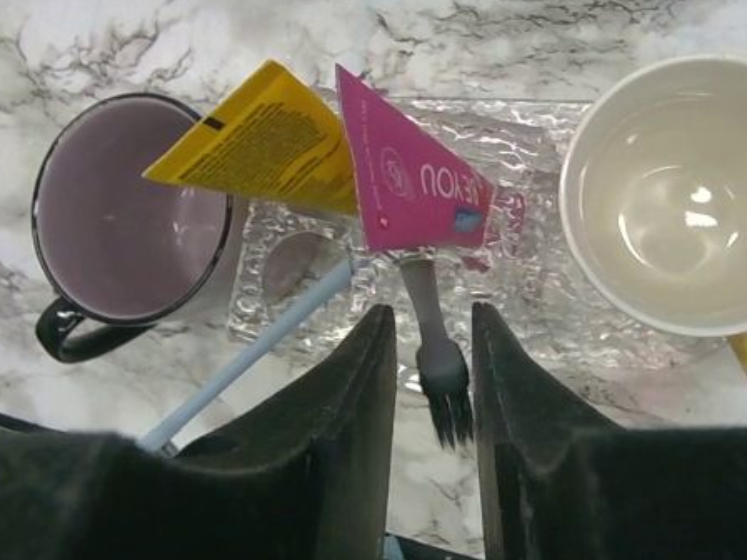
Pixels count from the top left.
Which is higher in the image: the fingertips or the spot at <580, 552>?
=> the fingertips
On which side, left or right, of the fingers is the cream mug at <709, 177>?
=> right
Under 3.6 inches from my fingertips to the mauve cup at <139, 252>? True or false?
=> false
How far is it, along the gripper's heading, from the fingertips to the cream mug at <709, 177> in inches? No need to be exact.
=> ~5 inches
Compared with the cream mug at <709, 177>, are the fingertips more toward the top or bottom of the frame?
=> bottom
